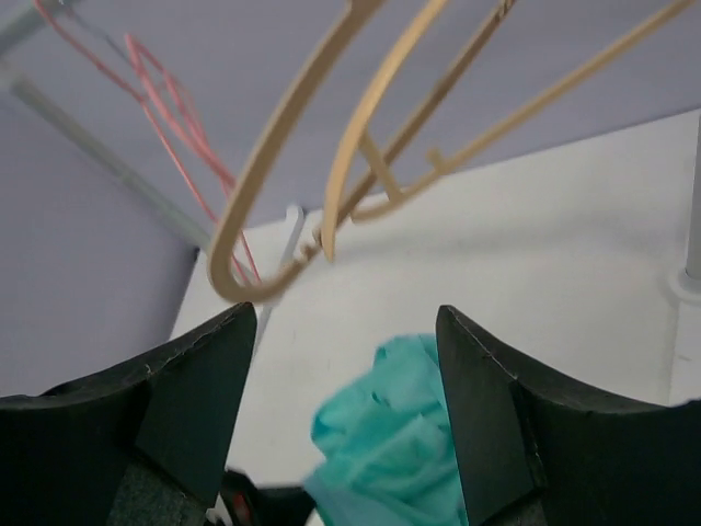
Question: Distance of the spot at (415, 329) from camera < 900 mm?
A: Yes
B: No
Answer: A

Question: delta depth the spot at (226, 446) vs the spot at (117, 471)?
A: 265 mm
B: 53 mm
C: 90 mm
D: 155 mm
Answer: B

Question: From where the camera stands, is the spot at (408, 298) or the spot at (111, 198) closer?
A: the spot at (408, 298)
B: the spot at (111, 198)
Answer: A

Question: The spot at (415, 329) is how far from the spot at (226, 446)?
A: 116 mm
B: 498 mm
C: 241 mm
Answer: B

Question: How far away does the spot at (82, 350) sit from the point where this was shot?
A: 7559 mm
B: 1580 mm
C: 722 mm
D: 3456 mm
Answer: C

Question: Work out how far the spot at (618, 155) is from the camera's viewpoint.
A: 1106 mm
B: 2016 mm
C: 607 mm
Answer: C

